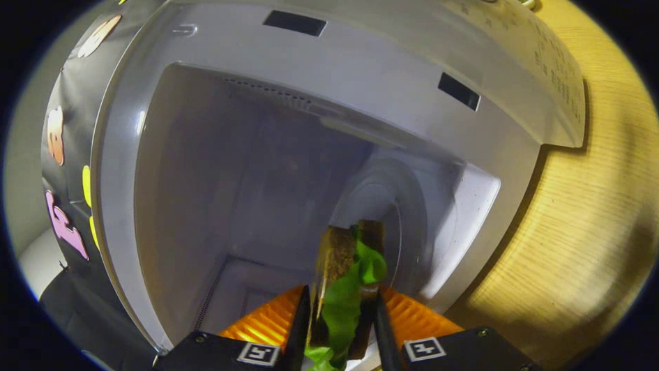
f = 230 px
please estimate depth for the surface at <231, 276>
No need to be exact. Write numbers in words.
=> Thirty-one centimetres.
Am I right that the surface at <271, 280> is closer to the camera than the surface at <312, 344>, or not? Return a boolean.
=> False
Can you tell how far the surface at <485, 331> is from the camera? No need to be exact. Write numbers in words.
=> Six centimetres.
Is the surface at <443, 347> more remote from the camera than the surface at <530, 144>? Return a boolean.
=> False
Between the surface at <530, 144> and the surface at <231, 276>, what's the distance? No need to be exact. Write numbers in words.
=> Thirty-nine centimetres.
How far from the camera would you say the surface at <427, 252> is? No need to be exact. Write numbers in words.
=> Thirteen centimetres.
